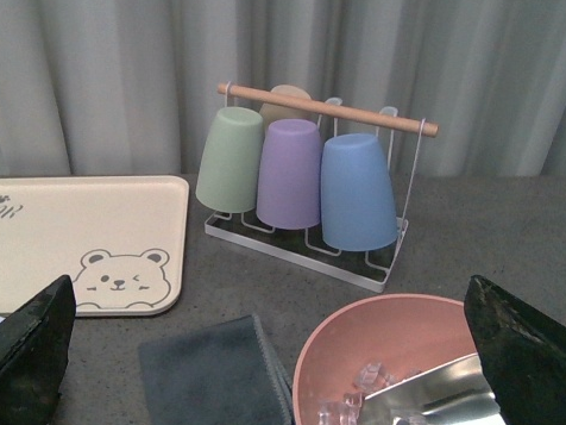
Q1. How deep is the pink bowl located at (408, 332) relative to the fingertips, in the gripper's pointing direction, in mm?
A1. Approx. 199 millimetres.

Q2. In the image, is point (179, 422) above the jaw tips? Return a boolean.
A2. False.

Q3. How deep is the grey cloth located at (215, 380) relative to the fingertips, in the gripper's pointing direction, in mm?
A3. Approx. 200 millimetres.

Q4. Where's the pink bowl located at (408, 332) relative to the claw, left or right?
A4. Right.

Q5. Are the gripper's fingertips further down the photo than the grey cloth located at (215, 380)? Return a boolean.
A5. False.

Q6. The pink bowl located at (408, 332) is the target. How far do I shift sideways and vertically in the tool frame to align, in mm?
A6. 147 millimetres right, then 234 millimetres down.

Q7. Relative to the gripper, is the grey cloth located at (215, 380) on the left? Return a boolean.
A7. True

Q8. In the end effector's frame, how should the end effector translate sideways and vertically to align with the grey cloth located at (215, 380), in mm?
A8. 13 millimetres left, then 295 millimetres down.

